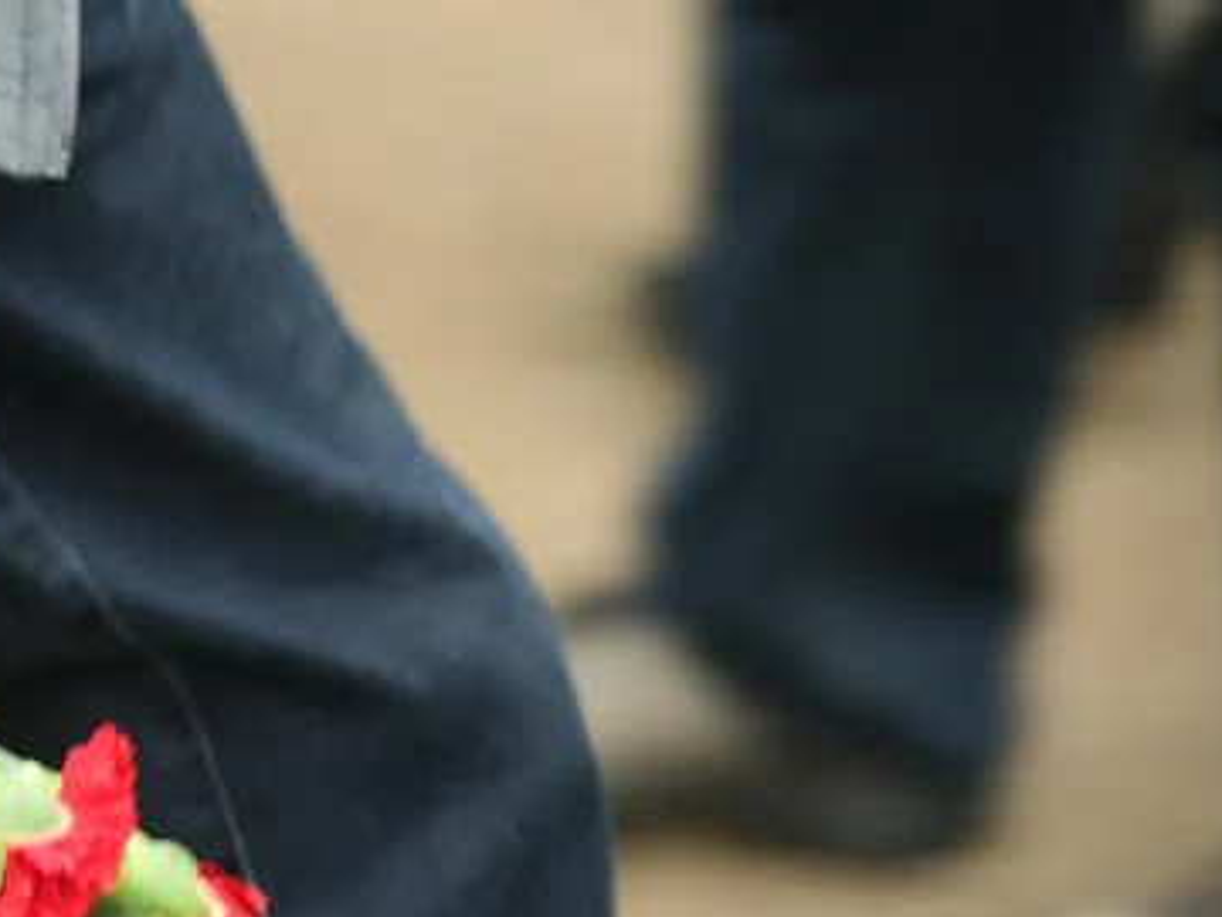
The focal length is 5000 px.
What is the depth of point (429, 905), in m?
1.136
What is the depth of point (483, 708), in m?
1.130
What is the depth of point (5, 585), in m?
1.102
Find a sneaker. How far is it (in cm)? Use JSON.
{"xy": [738, 755], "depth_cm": 209.7}
